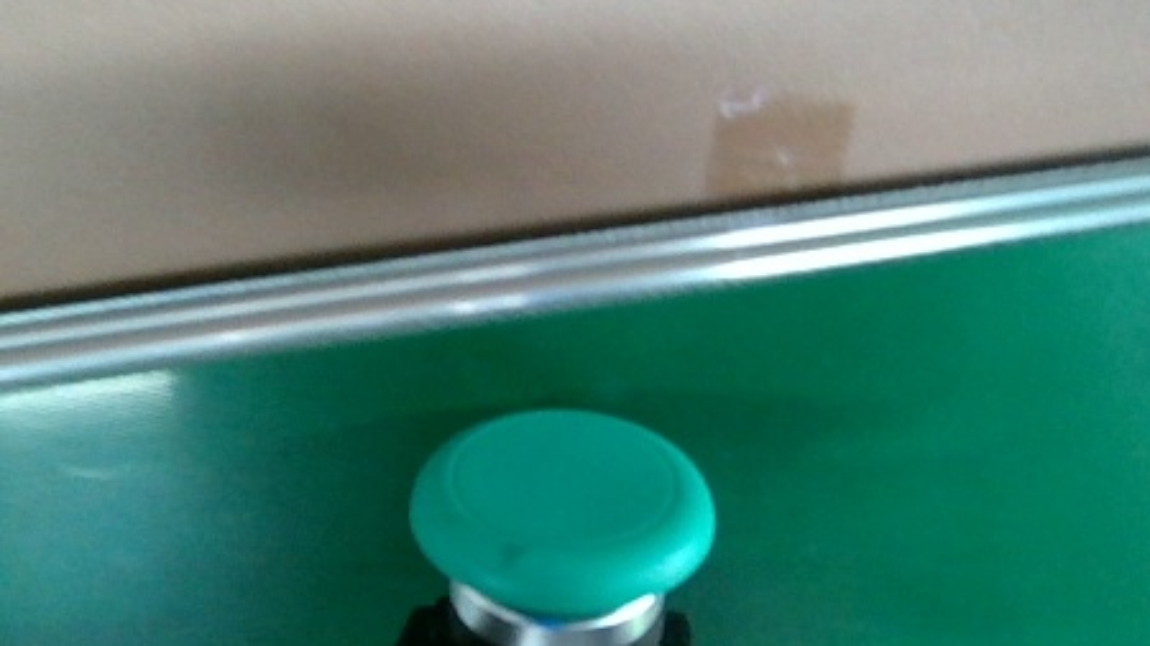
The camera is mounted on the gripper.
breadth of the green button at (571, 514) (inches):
1.6
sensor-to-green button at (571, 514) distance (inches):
5.0
